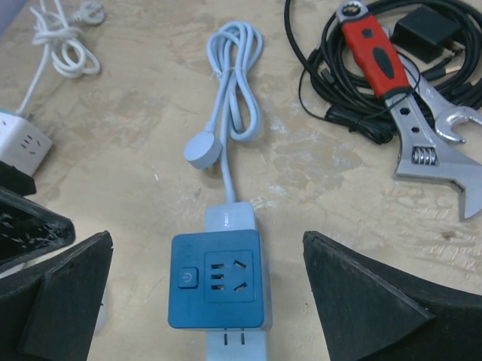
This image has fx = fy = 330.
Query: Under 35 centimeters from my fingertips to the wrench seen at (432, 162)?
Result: Yes.
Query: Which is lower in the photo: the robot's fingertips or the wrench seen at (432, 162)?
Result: The robot's fingertips.
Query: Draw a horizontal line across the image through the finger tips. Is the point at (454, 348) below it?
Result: Yes.
